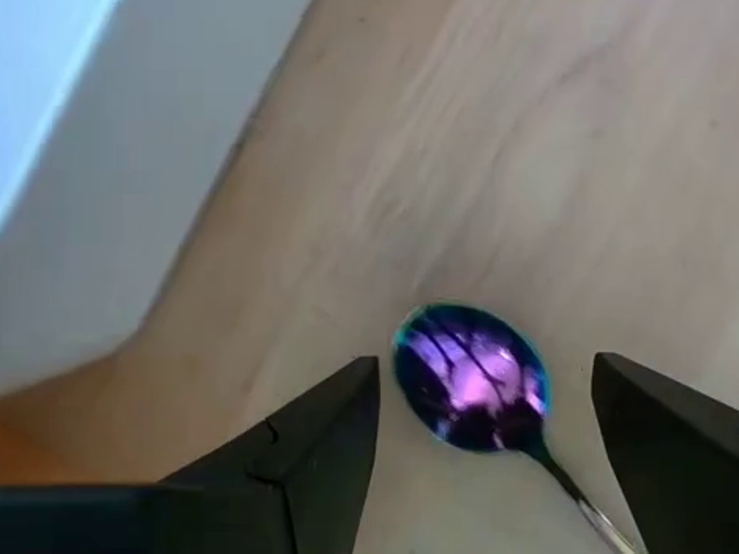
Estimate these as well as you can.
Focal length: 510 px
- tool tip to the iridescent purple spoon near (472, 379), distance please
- 0.4 cm.
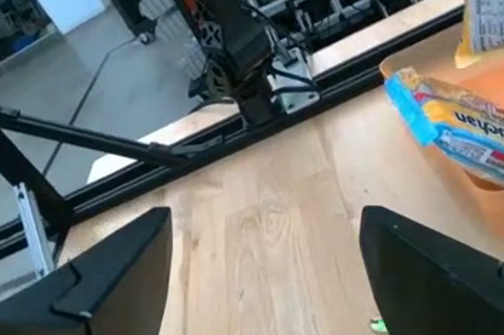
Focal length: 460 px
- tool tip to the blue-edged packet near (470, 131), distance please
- 29.6 cm.
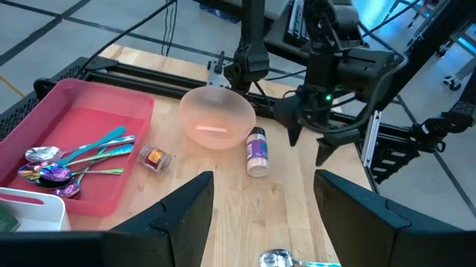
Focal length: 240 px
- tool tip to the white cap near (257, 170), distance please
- 40.5 cm.
